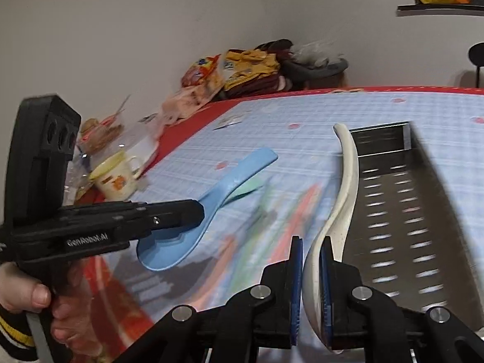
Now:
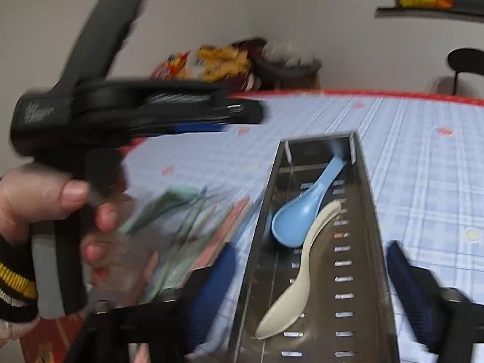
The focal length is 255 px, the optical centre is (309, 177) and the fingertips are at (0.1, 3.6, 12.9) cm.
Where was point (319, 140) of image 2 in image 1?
[378, 129]
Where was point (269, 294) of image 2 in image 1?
[362, 264]
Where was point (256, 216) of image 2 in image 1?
[328, 199]
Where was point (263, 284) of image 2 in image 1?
[358, 256]
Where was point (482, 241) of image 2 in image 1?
out of view
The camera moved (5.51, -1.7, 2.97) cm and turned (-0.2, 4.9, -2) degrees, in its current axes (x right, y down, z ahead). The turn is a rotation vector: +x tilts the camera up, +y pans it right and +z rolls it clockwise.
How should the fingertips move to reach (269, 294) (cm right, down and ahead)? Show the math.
Match in image 1: (362, 264)
Lens distortion: too large to triangulate
Depth by eye ≈ 18.3 cm
Right of the camera ≈ -3.1 cm
Down from the camera ≈ 9.2 cm
From the fingertips = (right, down, depth) - fingertips = (-3.1, 9.2, 18.3) - (0.1, 3.6, 12.9) = (-3.2, 5.6, 5.4) cm
Between the fingers? no
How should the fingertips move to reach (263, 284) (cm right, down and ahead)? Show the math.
Match in image 1: (358, 256)
Lens distortion: too large to triangulate
Depth by eye ≈ 17.7 cm
Right of the camera ≈ -3.4 cm
Down from the camera ≈ 8.0 cm
From the fingertips = (right, down, depth) - fingertips = (-3.4, 8.0, 17.7) - (0.1, 3.6, 12.9) = (-3.5, 4.4, 4.8) cm
Between the fingers? no
